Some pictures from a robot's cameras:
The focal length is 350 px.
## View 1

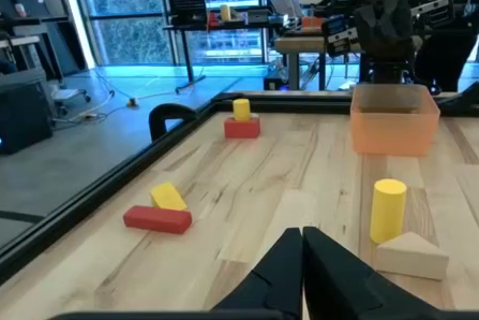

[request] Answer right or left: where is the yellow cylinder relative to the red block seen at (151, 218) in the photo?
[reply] right
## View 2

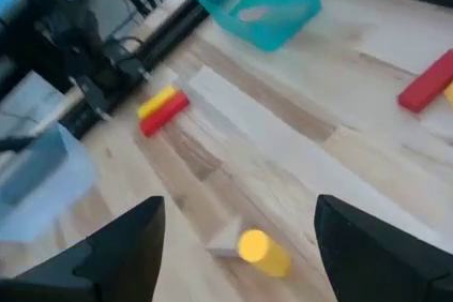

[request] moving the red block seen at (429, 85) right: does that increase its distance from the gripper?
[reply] yes
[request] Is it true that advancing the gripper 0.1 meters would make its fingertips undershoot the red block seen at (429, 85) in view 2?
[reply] yes
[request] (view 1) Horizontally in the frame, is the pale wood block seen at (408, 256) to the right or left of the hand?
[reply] right
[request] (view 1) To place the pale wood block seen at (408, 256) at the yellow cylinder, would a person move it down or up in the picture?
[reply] up
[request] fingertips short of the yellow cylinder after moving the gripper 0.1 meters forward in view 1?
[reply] yes
